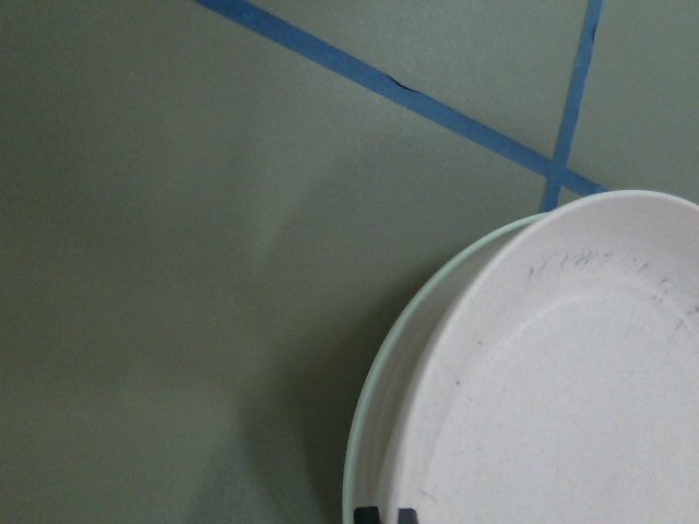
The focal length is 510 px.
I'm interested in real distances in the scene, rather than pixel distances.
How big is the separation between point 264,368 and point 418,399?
0.066m

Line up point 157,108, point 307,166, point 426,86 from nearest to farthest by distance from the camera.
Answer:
1. point 157,108
2. point 307,166
3. point 426,86

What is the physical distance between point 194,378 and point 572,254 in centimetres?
15.7

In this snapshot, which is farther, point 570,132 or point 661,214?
point 570,132

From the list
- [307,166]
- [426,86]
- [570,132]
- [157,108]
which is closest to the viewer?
[157,108]

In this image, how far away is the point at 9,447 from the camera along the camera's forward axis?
165 mm

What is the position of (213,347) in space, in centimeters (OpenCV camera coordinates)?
(-5.1, 3.1, 19.0)

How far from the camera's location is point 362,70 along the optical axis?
214mm

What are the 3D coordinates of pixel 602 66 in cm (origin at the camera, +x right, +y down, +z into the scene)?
(13.3, -10.5, 26.7)

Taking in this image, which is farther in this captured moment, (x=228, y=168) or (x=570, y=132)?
(x=570, y=132)

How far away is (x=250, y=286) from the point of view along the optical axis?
196mm

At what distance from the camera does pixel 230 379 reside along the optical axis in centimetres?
19.3

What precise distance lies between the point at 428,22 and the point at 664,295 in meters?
0.167

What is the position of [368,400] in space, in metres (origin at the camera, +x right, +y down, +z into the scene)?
(0.007, 0.049, 0.185)

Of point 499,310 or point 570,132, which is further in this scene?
point 570,132

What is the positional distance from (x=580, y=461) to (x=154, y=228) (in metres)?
0.200

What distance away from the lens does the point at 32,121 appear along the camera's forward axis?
0.551ft

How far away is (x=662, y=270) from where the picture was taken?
0.758 ft

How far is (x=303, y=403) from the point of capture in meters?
0.204

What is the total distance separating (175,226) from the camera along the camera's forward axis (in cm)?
18.5

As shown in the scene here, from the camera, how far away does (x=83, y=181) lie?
0.174 meters

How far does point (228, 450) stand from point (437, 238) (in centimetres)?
12.3

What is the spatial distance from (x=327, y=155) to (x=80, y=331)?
112mm
